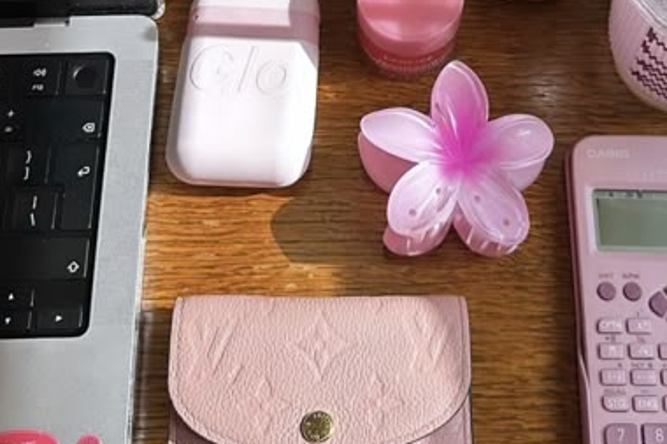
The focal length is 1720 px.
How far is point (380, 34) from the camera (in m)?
0.701
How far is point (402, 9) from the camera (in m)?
0.705
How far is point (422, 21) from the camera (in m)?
0.704
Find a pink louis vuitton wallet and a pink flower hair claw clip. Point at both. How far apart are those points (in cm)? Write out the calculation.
Pink louis vuitton wallet: pixel (320, 411), depth ≈ 65.0 cm
Pink flower hair claw clip: pixel (453, 167), depth ≈ 68.1 cm
Difference in the image plane ≈ 10.3 cm
Depth difference = 68.1 − 65.0 = 3.1 cm
Distance = √(difference in the image plane² + depth difference²) = √(10.3² + 3.1²) = 10.8 cm
